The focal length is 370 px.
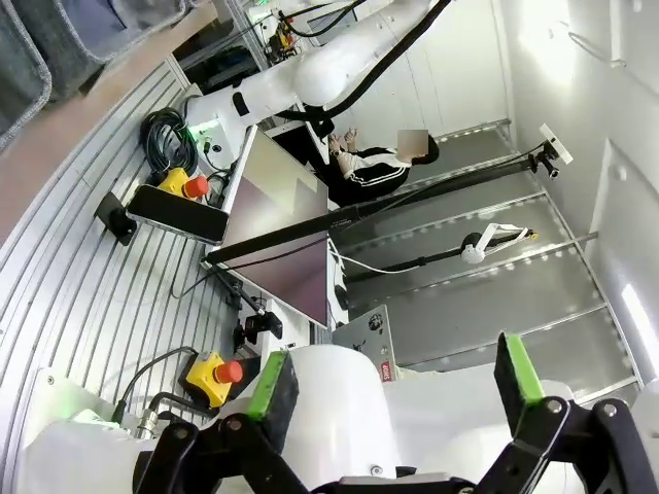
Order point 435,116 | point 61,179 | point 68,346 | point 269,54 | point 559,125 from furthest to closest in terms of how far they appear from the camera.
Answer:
1. point 435,116
2. point 559,125
3. point 269,54
4. point 61,179
5. point 68,346

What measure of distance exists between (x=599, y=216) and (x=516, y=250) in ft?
2.554

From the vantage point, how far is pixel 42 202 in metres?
0.410

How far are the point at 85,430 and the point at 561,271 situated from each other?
3096 millimetres

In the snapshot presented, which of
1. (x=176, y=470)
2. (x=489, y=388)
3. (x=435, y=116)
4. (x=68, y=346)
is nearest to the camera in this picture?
(x=176, y=470)

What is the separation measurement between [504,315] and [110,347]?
2.731m

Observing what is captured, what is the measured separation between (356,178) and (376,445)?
98.08 inches

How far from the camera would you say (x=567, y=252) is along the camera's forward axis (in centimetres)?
262.7

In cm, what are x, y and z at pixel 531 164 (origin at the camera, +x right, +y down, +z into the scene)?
(30.0, -13.3, 48.9)

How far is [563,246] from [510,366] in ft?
10.395

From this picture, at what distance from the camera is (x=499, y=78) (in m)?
3.251

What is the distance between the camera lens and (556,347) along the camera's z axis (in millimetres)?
2327

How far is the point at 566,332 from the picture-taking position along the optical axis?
7.685 ft

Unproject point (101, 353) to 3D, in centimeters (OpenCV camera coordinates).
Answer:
(-33.4, 14.7, 45.9)

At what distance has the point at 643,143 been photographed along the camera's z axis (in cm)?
148.3

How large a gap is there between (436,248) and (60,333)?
118.58 inches

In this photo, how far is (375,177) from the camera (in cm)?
270.2

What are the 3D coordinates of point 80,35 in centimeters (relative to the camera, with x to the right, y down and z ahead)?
(-32.2, -28.2, 34.4)

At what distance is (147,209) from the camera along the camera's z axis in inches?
20.78

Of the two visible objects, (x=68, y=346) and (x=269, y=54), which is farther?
(x=269, y=54)

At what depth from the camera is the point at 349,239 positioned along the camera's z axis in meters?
3.535

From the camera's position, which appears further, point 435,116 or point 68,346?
point 435,116

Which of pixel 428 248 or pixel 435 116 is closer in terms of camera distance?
pixel 428 248
